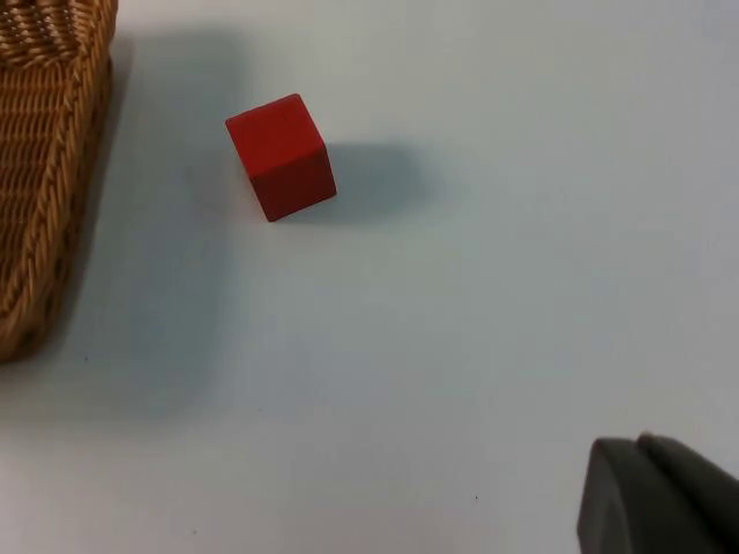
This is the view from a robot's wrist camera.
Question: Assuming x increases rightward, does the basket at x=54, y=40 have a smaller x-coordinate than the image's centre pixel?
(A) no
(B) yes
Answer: (B) yes

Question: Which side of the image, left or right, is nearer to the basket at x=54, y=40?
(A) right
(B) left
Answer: (B) left

